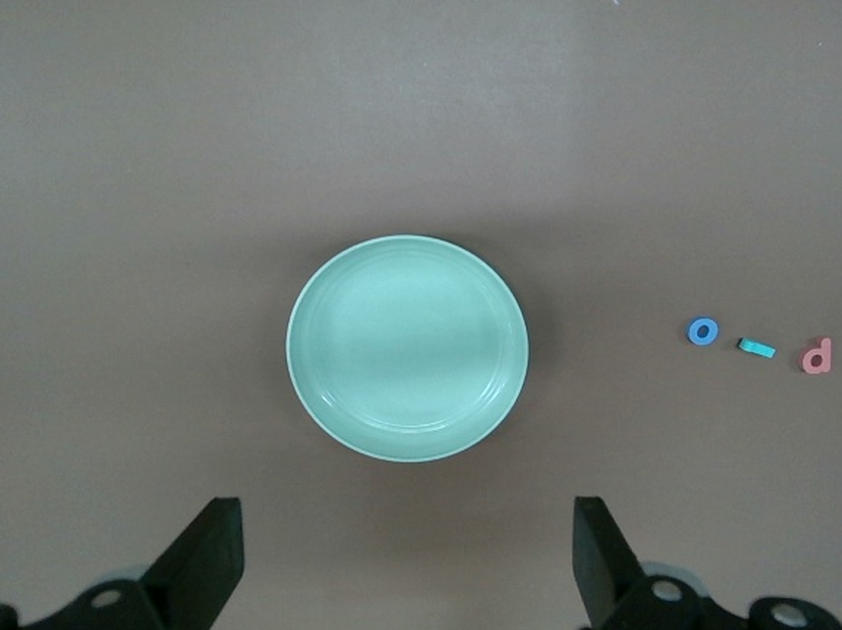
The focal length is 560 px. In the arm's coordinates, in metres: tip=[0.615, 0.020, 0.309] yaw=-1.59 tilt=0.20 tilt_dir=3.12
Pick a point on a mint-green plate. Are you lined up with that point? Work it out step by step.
Mint-green plate: pixel (406, 335)
Spot straight below the gripper: (432, 266)
Error right in the picture ≈ -0.023 m
Error up in the picture ≈ -0.060 m
Picture right, in the arm's axes = (cos(yaw), sin(yaw)) = (cos(-1.59), sin(-1.59)) = (-0.019, -1.000)
Picture up, in the arm's axes = (-sin(yaw), cos(yaw)) = (1.000, -0.019)
Move = error right · picture right + error up · picture up = -0.023 · (-0.019, -1.000) + (-0.060) · (1.000, -0.019) = (-0.060, 0.024) m
Goal = tip + move = (0.615, 0.020) + (-0.060, 0.024) = (0.555, 0.044) m
Length of the move = √((-0.060)² + 0.024²) = 0.065 m
Lined up (within 0.02 m)? 0.065 ≥ 0.02, so no
